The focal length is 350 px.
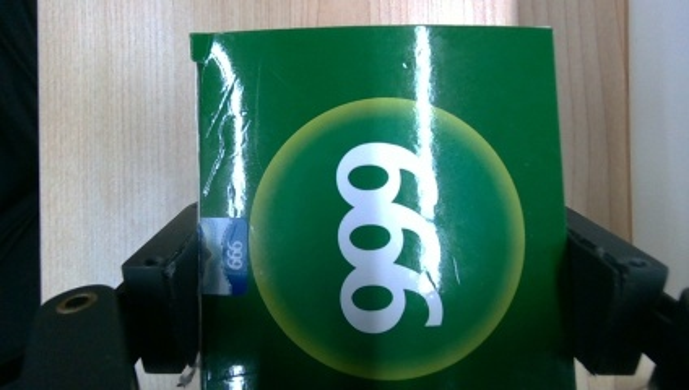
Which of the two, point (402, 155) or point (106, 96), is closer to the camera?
point (402, 155)

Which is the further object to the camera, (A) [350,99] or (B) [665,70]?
(B) [665,70]

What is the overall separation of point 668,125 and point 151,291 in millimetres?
174

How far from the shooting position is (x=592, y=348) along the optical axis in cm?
6.8

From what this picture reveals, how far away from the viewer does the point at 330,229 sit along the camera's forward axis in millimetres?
70

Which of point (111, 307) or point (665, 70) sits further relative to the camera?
point (665, 70)

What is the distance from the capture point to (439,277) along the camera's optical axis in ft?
0.228

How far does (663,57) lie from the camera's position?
131 mm

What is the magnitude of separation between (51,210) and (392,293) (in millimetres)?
148

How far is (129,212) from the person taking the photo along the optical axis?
0.144 metres

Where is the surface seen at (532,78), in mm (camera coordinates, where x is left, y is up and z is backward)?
(-37, 23, -69)

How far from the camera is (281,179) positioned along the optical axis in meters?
0.071

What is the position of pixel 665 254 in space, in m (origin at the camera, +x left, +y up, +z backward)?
(-0.123, -0.023, -0.134)

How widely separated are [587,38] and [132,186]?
0.203 meters

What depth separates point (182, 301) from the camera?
0.068 metres

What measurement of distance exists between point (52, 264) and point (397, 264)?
14.9 centimetres

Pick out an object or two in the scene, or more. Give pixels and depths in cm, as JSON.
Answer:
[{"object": "glossy green box", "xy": [382, 163], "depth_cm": 7.0}]

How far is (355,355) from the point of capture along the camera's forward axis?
0.070m
